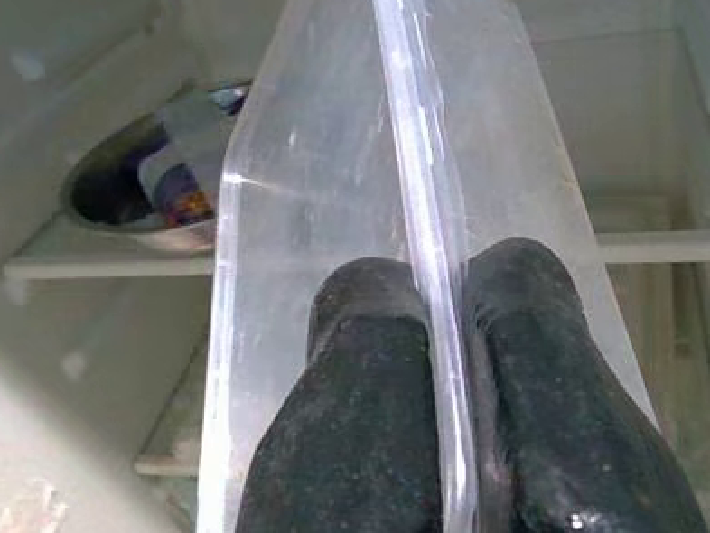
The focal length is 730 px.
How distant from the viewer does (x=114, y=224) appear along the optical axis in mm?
383

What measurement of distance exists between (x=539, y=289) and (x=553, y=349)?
0.038 ft

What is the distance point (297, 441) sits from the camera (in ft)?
0.206

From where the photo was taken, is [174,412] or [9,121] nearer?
[9,121]

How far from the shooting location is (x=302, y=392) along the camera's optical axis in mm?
68

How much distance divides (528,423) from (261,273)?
6.20 inches

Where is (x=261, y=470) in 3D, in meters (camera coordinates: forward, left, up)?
(0.063, 0.008, -0.017)

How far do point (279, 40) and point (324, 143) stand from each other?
0.034 m

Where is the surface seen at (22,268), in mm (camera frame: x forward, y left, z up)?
(406, 181, -1)

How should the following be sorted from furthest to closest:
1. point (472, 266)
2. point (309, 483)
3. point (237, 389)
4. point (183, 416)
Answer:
point (183, 416)
point (237, 389)
point (472, 266)
point (309, 483)

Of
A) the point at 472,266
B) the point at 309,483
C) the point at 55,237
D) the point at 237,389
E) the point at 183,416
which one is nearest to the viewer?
the point at 309,483

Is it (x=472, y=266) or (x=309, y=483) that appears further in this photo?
(x=472, y=266)

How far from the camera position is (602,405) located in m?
0.063

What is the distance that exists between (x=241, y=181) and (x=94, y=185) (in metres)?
0.211

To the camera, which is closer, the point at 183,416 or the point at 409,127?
the point at 409,127

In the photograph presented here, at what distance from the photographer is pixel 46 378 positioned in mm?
449

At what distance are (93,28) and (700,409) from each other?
17.62 inches

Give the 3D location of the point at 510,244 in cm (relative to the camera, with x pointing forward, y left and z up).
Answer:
(8.8, -1.9, 0.3)

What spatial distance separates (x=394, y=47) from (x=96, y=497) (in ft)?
1.498

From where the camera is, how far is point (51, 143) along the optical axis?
450 mm

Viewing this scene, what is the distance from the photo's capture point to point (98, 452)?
1.604ft

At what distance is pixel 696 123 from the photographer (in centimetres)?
39.9

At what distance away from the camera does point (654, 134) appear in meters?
0.519
